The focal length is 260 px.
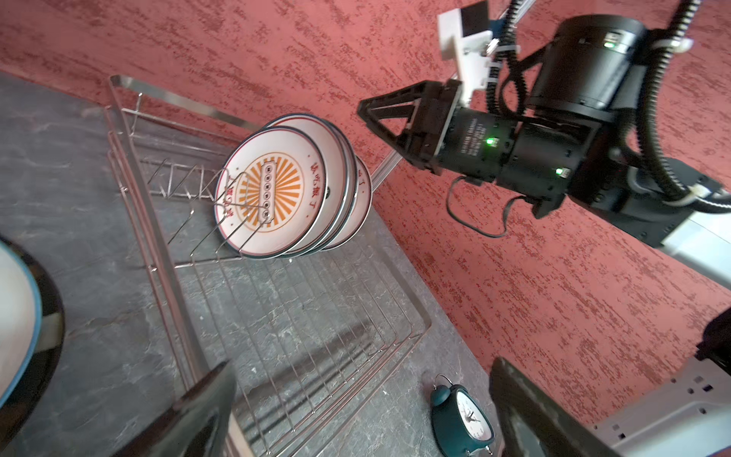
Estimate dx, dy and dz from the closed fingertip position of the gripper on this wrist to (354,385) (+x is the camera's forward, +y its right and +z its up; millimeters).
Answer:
(267, -11, -158)

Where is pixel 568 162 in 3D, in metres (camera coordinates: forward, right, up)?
(0.209, 0.169, 0.049)

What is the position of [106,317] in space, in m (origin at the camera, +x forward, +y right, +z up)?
(0.233, -0.234, -0.077)

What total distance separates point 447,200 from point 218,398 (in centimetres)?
81.6

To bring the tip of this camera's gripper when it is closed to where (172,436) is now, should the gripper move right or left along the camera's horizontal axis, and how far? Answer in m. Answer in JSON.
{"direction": "left", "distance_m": 0.047}

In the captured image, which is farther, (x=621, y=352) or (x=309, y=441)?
(x=621, y=352)

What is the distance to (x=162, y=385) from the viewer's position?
22.9 cm

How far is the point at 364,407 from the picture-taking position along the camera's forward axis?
1.165 feet

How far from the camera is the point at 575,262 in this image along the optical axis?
628 millimetres

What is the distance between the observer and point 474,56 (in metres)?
0.241

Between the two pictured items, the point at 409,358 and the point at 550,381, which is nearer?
the point at 409,358

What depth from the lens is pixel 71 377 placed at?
19.7 centimetres

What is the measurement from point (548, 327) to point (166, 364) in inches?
30.89

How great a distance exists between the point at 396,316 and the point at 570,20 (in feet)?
1.617

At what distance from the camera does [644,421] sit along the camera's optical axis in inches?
12.75

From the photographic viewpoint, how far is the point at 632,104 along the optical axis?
0.194 meters

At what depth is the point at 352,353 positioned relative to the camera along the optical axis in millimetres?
402

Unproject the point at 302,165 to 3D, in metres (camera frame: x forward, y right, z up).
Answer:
(0.366, -0.086, 0.082)

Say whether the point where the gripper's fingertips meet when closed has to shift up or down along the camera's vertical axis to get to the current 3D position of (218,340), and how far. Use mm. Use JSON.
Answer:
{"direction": "down", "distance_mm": 67}

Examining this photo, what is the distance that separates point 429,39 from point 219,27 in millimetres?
485

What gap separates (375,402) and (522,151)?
1.164ft

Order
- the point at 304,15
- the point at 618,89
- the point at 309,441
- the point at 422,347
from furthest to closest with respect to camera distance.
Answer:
the point at 422,347 → the point at 304,15 → the point at 309,441 → the point at 618,89

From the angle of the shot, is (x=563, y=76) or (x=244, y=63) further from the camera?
(x=244, y=63)

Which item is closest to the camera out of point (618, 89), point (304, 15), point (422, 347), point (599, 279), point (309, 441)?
point (618, 89)

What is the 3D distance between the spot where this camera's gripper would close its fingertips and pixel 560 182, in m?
0.223

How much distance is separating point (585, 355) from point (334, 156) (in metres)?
0.727

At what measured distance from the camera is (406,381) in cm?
44.3
